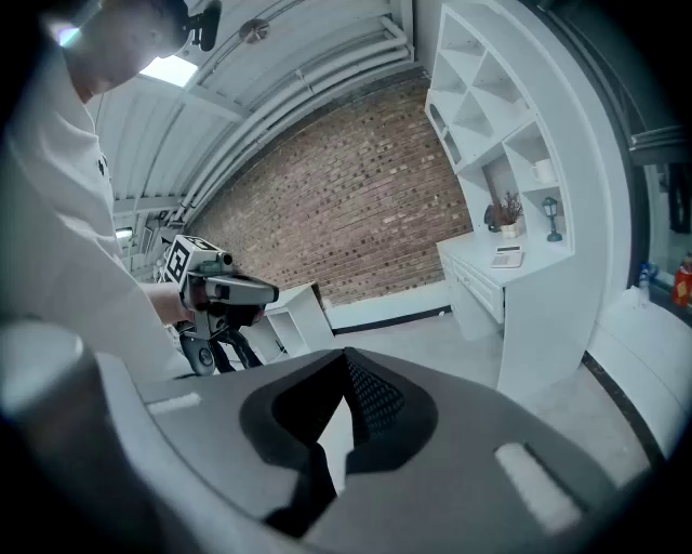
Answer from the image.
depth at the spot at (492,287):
0.5 m
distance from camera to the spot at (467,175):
1.1 m
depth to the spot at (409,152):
1.3 m
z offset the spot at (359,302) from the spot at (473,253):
1.1 m
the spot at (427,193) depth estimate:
1.3 m
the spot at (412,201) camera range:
1.4 m
